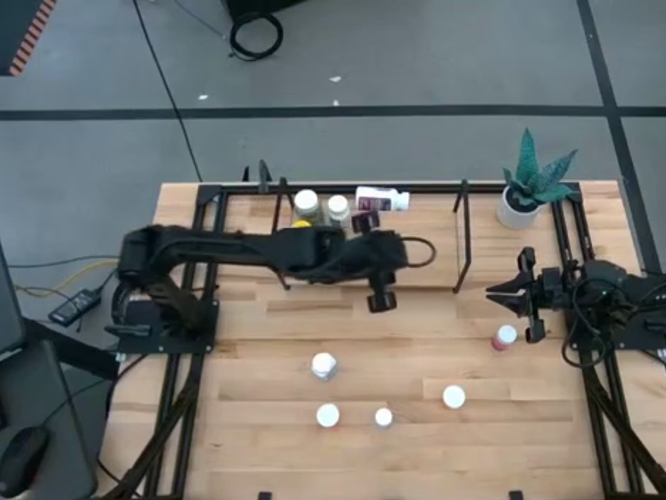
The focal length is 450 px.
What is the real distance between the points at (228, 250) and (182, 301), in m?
0.302
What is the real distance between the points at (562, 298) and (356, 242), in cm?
38.5
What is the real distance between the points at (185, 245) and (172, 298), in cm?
21.7
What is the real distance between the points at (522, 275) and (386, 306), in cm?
27.1
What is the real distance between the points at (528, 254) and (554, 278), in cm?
8.9
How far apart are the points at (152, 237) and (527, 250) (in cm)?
65.8
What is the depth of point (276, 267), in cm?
68.7
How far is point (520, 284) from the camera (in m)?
0.864
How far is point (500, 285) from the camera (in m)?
0.869
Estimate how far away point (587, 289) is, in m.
0.806
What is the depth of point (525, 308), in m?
0.835
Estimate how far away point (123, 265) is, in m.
0.672
